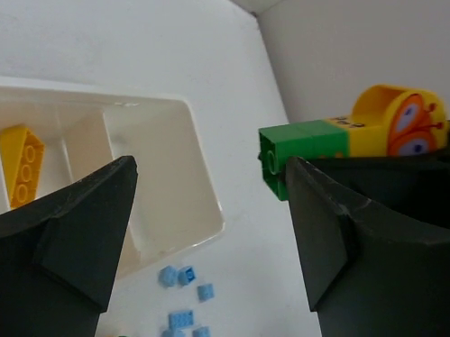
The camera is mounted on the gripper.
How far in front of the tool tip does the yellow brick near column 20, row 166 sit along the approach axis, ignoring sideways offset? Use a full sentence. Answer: For the fingertips to be even with the yellow brick near column 20, row 166, the arm must advance 6.1 centimetres.
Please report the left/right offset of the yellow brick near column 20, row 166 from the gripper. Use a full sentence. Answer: Compared with the fingertips, the yellow brick near column 20, row 166 sits off to the side by 15.1 centimetres to the left.
